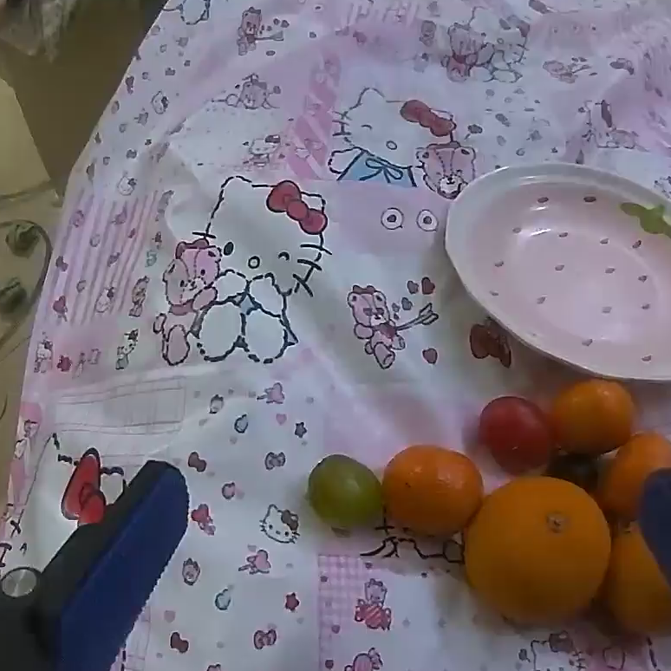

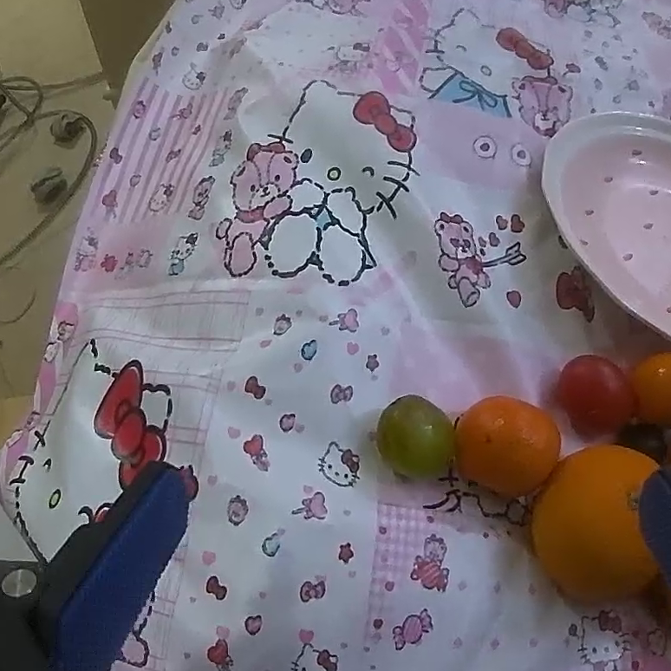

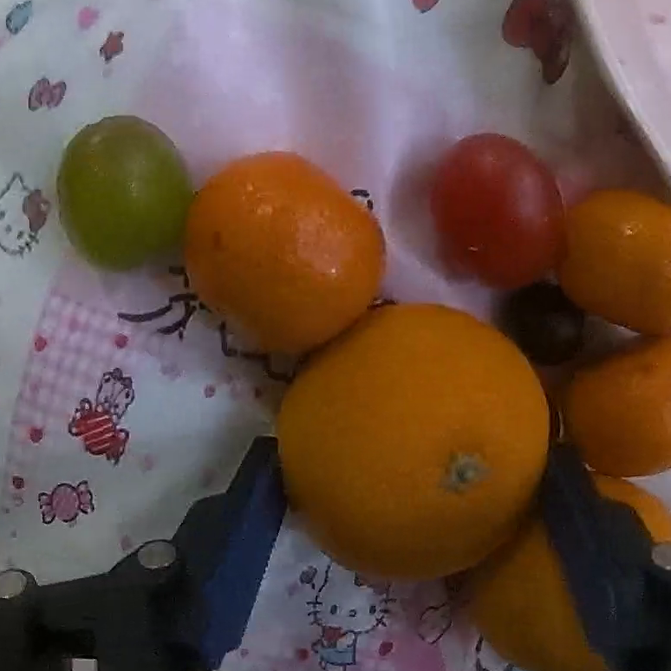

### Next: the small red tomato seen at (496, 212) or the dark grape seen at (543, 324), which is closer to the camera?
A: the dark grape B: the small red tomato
B

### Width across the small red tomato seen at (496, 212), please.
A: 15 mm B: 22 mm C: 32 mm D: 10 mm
C

